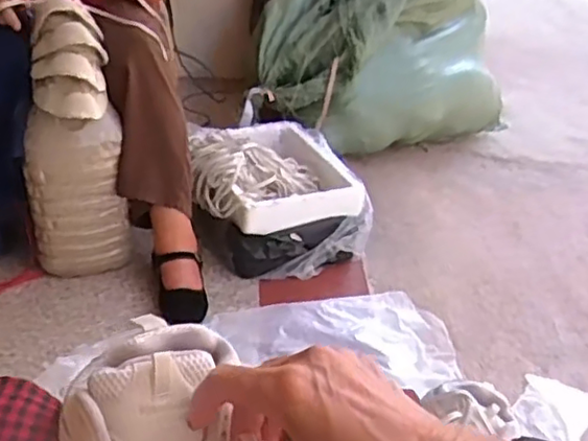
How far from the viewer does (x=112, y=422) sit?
34.8 cm

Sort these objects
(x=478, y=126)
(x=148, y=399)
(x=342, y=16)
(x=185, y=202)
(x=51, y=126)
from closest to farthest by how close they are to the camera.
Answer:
1. (x=148, y=399)
2. (x=51, y=126)
3. (x=185, y=202)
4. (x=342, y=16)
5. (x=478, y=126)

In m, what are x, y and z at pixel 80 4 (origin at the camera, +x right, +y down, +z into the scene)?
(-0.361, -0.361, 1.146)

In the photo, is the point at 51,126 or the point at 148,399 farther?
the point at 51,126

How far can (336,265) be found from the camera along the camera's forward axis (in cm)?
134.3

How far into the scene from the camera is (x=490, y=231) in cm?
157.8

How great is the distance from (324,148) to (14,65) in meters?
0.641

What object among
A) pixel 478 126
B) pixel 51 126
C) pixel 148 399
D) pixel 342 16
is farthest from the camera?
pixel 478 126

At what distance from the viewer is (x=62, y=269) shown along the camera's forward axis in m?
1.214

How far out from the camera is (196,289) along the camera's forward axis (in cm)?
117.3

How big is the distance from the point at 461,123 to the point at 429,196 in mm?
247

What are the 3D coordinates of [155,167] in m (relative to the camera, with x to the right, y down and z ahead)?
(-0.241, -0.090, 1.157)

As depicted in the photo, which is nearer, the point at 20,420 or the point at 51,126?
the point at 20,420

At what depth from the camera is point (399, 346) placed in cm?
116.7

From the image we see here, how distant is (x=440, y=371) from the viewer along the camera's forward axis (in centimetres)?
111.5

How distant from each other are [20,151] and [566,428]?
0.999m

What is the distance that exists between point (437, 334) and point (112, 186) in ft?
2.055

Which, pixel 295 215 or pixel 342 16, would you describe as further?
pixel 342 16

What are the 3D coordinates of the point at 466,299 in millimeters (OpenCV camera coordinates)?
(334, 159, 1358)

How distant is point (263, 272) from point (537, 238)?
26.35 inches

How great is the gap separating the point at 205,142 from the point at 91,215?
310mm

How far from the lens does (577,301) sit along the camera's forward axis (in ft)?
4.715

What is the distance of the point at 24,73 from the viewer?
1.066 m
